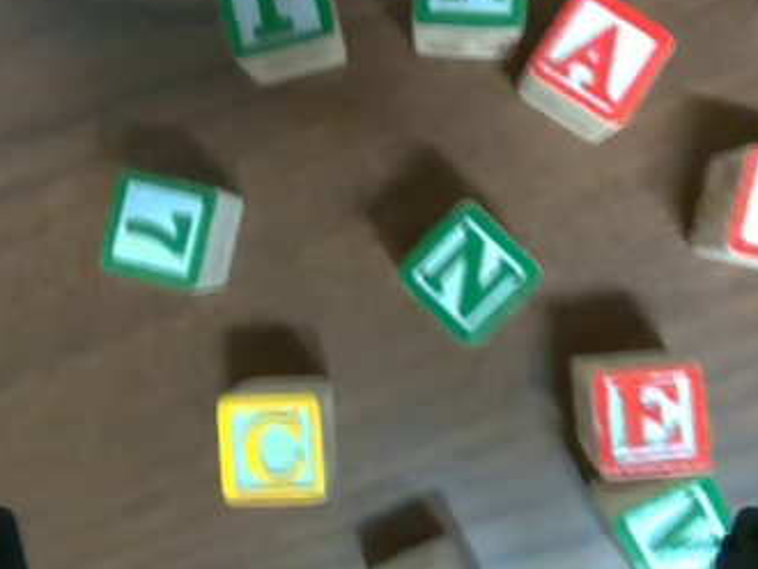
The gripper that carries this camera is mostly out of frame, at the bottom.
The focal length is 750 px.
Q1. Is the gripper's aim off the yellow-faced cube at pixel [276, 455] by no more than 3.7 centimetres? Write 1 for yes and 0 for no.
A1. 0

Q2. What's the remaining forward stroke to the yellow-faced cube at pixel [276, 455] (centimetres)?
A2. 10

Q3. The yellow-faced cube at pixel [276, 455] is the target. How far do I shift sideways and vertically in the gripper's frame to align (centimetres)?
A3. left 2, then down 6

